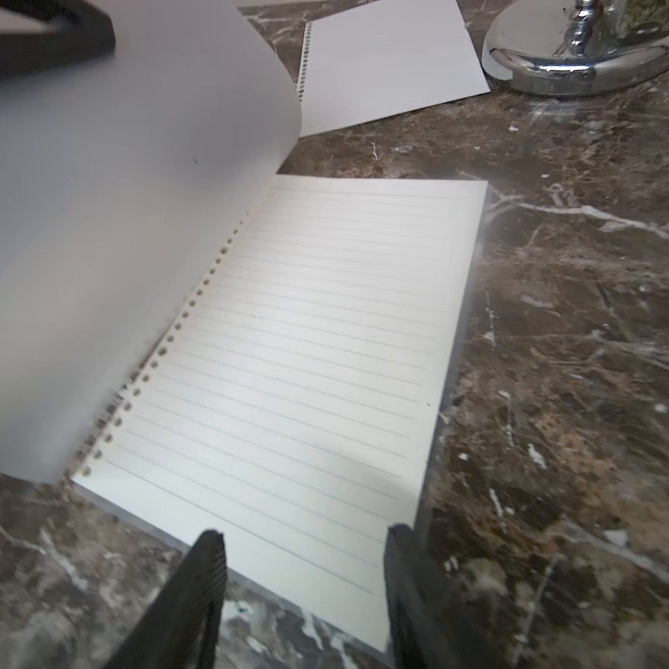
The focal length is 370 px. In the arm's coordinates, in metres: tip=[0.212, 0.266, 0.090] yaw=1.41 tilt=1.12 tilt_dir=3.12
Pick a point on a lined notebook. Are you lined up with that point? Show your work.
Lined notebook: pixel (267, 437)
Going straight down, the gripper lands at: (355, 578)
Gap right in the picture ≈ -0.042 m
Gap up in the picture ≈ 0.059 m
Picture right, in the arm's axes = (cos(yaw), sin(yaw)) = (cos(1.41), sin(1.41)) = (0.160, 0.987)
Picture up, in the arm's axes = (-sin(yaw), cos(yaw)) = (-0.987, 0.160)
Move = gap right × picture right + gap up × picture up = -0.042 × (0.160, 0.987) + 0.059 × (-0.987, 0.160) = (-0.065, -0.032) m
Target = tip + move = (0.212, 0.266) + (-0.065, -0.032) = (0.147, 0.234) m
Distance to move = √((-0.065)² + (-0.032)²) = 0.072 m
Lined up (within 0.02 m)? 0.072 ≥ 0.02, so no
